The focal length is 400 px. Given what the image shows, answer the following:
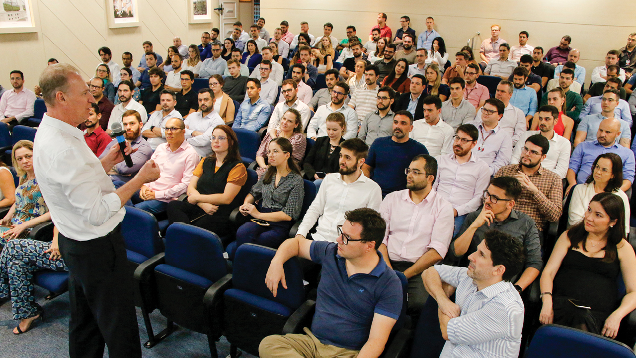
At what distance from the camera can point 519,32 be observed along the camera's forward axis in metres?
7.76

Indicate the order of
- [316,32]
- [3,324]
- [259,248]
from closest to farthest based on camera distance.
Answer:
1. [259,248]
2. [3,324]
3. [316,32]

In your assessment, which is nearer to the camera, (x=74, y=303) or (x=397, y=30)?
(x=74, y=303)

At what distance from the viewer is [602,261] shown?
218cm

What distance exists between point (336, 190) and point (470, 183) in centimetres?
112

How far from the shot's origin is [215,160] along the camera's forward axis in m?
3.32

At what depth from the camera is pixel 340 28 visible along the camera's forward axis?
32.7 ft

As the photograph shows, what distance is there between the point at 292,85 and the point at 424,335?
354cm

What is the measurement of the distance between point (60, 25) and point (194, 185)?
6.17 metres

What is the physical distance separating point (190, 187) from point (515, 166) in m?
2.61

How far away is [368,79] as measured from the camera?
5000 mm

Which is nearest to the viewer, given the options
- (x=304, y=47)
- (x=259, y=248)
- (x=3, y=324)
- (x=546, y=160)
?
(x=259, y=248)

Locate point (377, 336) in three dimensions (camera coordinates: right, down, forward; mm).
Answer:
(254, 672, 1689)

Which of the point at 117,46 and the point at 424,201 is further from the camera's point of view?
the point at 117,46

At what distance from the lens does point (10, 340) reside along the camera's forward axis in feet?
7.91

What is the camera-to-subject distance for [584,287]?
2170 mm

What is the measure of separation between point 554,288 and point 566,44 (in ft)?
21.2

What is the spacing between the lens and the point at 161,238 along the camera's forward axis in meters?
2.55

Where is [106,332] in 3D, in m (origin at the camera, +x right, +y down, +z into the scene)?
(-0.97, 0.70, 1.81)

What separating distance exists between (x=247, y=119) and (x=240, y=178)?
2.06 metres

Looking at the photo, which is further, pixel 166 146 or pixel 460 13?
pixel 460 13

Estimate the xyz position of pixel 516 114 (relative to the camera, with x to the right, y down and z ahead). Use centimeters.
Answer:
(213, -69, 422)

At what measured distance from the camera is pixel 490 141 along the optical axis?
12.0 ft
